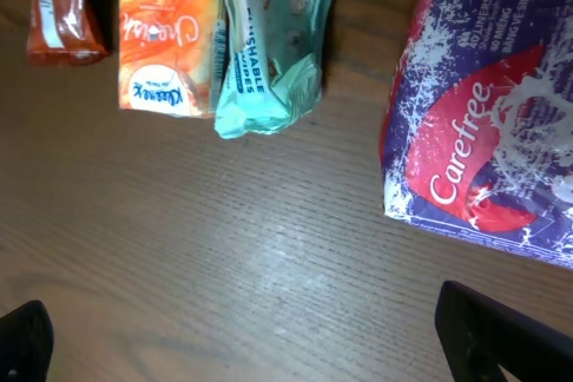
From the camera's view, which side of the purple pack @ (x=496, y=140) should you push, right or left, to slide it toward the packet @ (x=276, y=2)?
Right.
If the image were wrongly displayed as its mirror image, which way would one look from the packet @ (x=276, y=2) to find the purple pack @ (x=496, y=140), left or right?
Left.
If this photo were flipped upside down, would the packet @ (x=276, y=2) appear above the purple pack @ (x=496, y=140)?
No.
